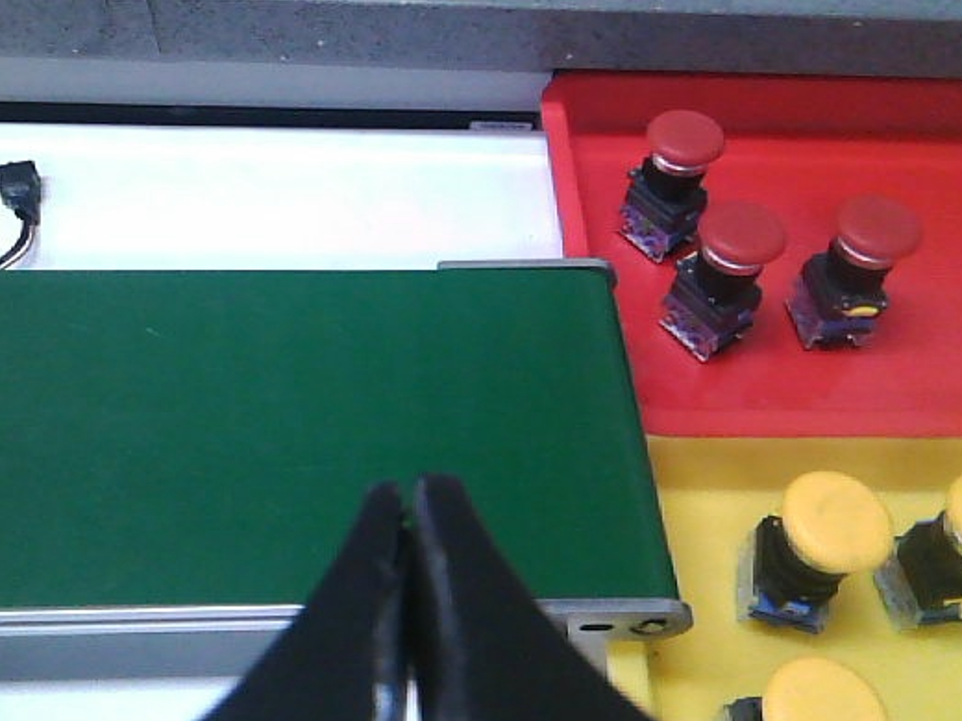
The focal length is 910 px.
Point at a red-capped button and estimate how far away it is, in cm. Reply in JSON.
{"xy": [685, 139], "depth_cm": 44.3}
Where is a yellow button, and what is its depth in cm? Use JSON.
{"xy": [826, 720], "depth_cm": 27.6}
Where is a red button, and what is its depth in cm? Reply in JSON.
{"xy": [742, 235], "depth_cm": 40.2}
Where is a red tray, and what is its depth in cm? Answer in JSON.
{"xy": [813, 139], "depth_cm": 55.4}
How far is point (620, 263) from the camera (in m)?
0.492
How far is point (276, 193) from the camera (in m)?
0.525
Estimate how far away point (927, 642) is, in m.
0.367
